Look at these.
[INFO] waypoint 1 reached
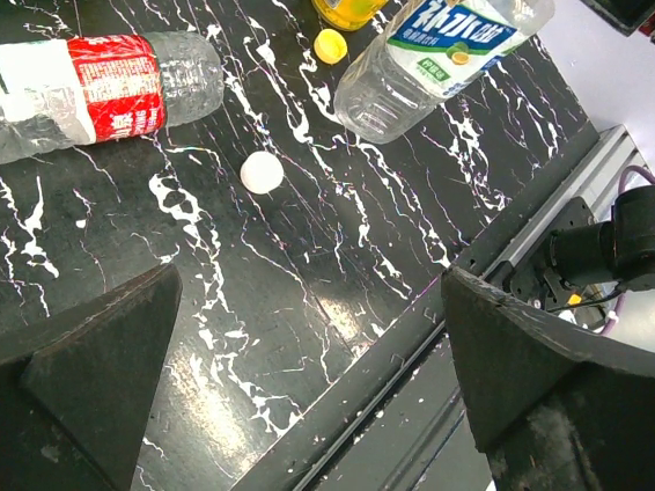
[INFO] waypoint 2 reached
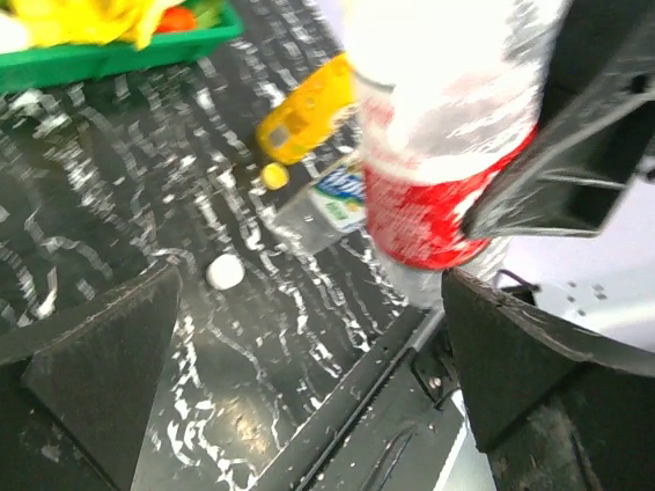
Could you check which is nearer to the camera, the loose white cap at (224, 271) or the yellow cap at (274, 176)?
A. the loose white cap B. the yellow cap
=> A
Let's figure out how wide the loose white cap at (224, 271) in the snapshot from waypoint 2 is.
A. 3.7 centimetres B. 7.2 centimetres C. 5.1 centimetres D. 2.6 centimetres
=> A
